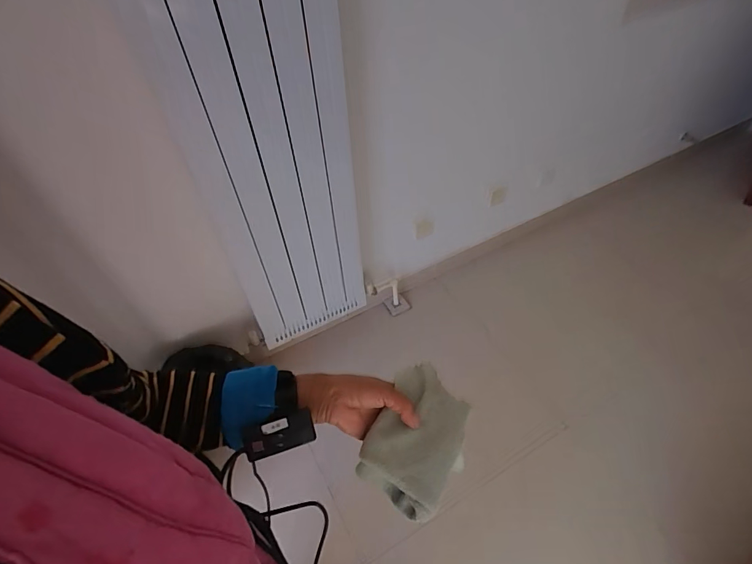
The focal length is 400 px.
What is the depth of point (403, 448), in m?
0.448
